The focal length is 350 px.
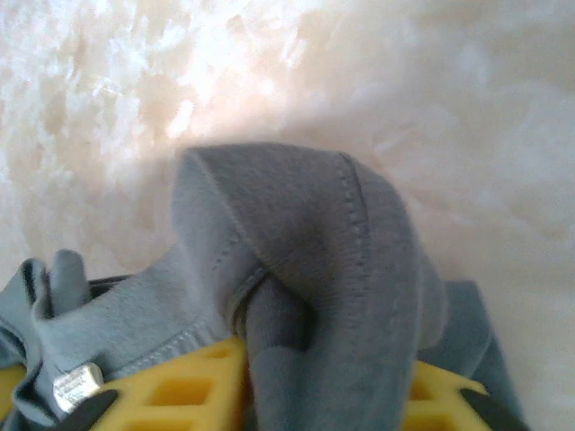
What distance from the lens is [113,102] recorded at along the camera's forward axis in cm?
25.1

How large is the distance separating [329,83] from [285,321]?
0.122 meters

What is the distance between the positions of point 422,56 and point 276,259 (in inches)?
4.32

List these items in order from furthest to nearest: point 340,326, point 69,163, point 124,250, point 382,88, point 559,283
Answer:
point 69,163 > point 124,250 > point 382,88 > point 559,283 > point 340,326

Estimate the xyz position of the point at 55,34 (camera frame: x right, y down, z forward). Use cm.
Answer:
(-19.9, -15.8, 29.9)

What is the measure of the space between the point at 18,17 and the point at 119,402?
0.423 m

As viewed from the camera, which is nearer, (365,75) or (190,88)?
(365,75)

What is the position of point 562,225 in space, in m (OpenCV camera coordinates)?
(0.092, 0.002, 0.117)

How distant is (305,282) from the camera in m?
0.084

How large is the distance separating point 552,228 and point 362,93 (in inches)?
3.51

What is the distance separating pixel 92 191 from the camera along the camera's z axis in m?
0.260

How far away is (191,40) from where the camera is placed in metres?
0.212

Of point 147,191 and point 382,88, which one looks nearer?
point 382,88

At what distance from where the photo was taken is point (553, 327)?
0.117 m

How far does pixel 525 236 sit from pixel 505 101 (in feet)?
0.161

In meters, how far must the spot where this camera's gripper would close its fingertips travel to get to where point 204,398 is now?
0.031

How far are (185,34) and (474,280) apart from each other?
8.18 inches

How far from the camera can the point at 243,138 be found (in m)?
0.188

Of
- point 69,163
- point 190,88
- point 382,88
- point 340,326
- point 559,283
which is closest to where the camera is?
point 340,326

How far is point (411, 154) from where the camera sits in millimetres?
143

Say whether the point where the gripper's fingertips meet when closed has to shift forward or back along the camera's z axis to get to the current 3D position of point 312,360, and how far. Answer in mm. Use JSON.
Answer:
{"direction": "back", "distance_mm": 24}

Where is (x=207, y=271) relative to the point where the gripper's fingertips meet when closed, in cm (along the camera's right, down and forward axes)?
(-2.3, -2.0, 0.8)

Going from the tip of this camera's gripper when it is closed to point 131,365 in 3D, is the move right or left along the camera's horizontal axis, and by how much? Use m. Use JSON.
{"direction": "left", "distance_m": 0.055}

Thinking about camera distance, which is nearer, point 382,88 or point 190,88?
point 382,88

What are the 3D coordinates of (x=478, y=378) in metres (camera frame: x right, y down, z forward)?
(0.067, 0.056, 0.123)

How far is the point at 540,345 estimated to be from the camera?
11.9 centimetres

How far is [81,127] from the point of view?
0.271m
